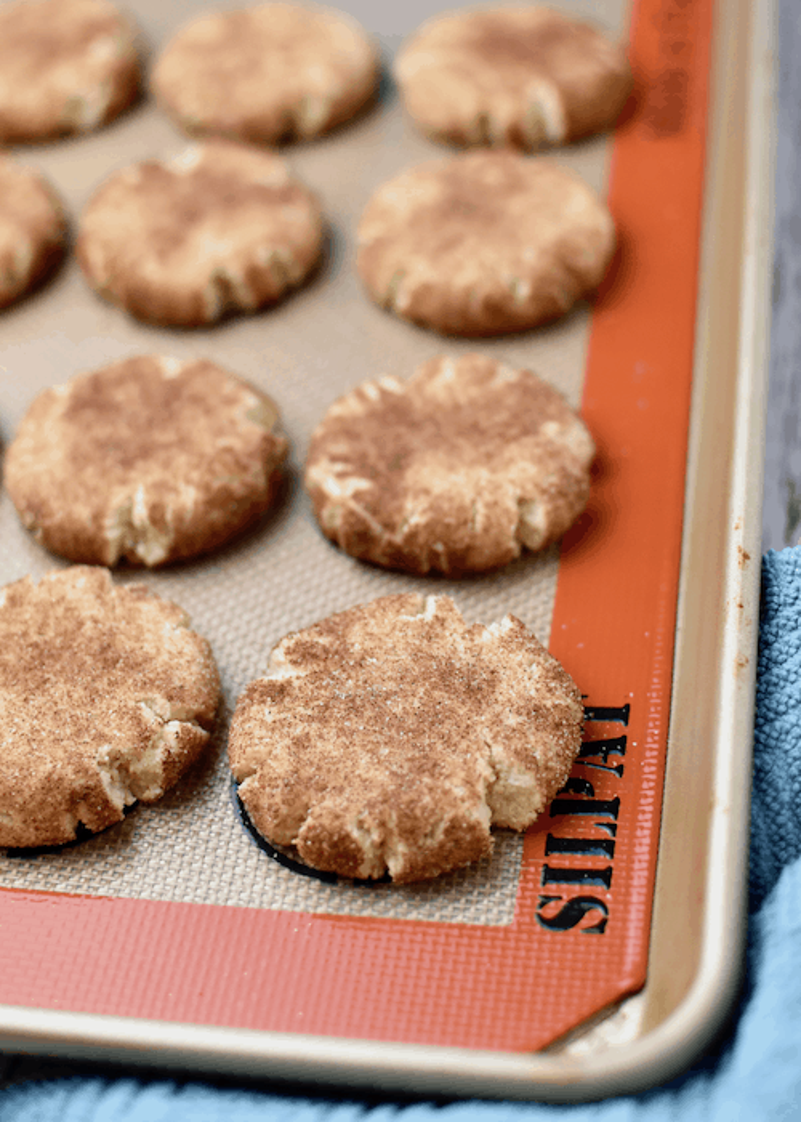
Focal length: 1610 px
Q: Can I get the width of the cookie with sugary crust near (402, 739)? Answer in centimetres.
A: 6.3 cm, roughly.
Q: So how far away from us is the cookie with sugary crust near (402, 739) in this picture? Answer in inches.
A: Looks like 11.3 in.
